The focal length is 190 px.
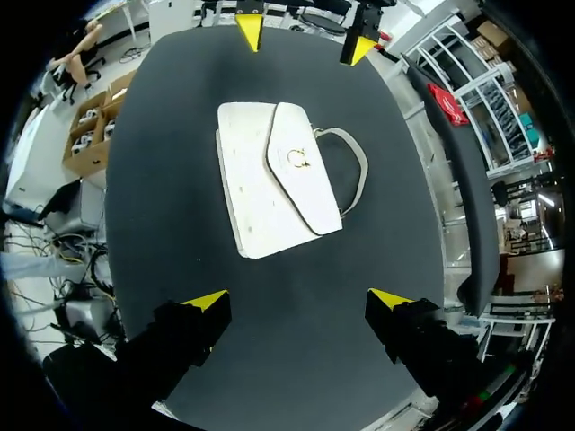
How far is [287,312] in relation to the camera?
0.249 m

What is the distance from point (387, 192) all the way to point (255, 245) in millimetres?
288

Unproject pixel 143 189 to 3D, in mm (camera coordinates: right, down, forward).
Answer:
(-219, -47, 199)

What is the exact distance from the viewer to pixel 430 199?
1.362 feet

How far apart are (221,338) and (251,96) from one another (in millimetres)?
390

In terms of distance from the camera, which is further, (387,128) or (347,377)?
(387,128)

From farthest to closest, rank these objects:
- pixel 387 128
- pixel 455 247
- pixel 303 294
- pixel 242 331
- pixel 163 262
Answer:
pixel 455 247 > pixel 387 128 > pixel 303 294 > pixel 242 331 > pixel 163 262

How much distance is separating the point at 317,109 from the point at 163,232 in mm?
339

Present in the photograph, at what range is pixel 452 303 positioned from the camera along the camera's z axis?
0.746 m

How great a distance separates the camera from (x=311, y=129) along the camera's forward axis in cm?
24.7

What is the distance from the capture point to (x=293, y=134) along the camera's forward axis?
0.224 metres

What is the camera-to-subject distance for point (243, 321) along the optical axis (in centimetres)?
22.6

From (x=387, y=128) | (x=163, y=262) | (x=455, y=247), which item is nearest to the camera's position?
(x=163, y=262)

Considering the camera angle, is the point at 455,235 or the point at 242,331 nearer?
the point at 242,331

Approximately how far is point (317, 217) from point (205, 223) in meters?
0.145

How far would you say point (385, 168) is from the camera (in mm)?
361

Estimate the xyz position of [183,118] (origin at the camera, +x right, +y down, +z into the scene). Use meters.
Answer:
(-0.184, -0.167, 0.230)

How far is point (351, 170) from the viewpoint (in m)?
0.325

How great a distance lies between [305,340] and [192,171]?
300mm

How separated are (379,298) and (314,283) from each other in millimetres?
184

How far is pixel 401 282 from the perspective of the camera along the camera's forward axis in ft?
1.094

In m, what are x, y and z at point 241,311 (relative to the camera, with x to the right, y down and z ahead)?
(-0.077, 0.118, 0.227)

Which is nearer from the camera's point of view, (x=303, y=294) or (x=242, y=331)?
(x=242, y=331)
